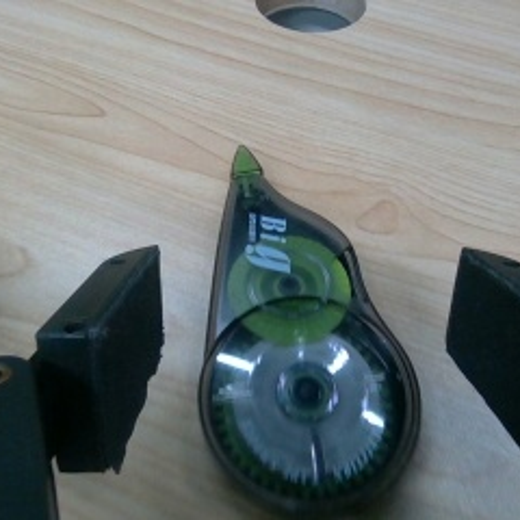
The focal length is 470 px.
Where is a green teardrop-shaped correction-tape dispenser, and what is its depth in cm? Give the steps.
Position in the image: (308, 391)
Edge pixels: (208, 322), (401, 346)
Size in pixels = sqrt((401 - 208)^2 + (346 - 322)^2) = 194 px
True size: about 4.6 cm
Depth = focal length * true size / size in pixels = 470 * 4.6 / 194 = 11.1 cm
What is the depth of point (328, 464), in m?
0.097
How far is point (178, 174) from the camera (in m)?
0.156
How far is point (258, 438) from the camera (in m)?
0.100
